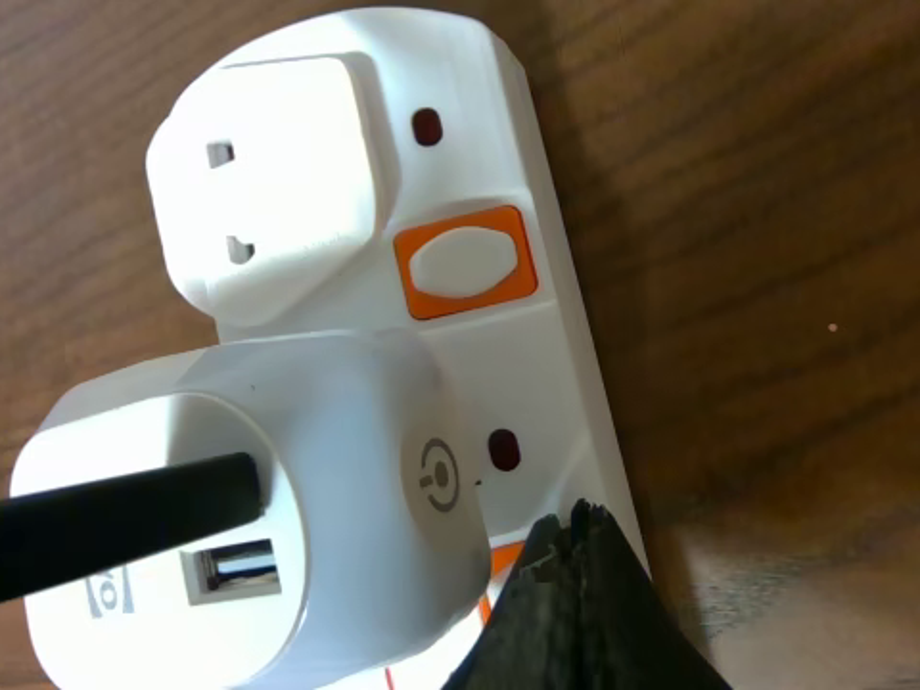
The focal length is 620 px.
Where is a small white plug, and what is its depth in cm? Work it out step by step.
Location: (259, 152)
Endpoints: (238, 66), (290, 306)
Size in pixels = sqrt((290 - 238)^2 + (306 - 66)^2) = 246 px
Physical size ≈ 4.4 cm
Depth = focal length * physical size / size in pixels = 620 * 4.4 / 246 = 11.1 cm
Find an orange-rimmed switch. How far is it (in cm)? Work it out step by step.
Location: (464, 255)
Endpoints: (401, 278), (528, 248)
Size in pixels = sqrt((528 - 401)^2 + (278 - 248)^2) = 130 px
Physical size ≈ 2.2 cm
Depth = focal length * physical size / size in pixels = 620 * 2.2 / 130 = 10.5 cm
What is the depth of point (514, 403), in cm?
10.1
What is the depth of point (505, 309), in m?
0.10
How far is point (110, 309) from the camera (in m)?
0.16
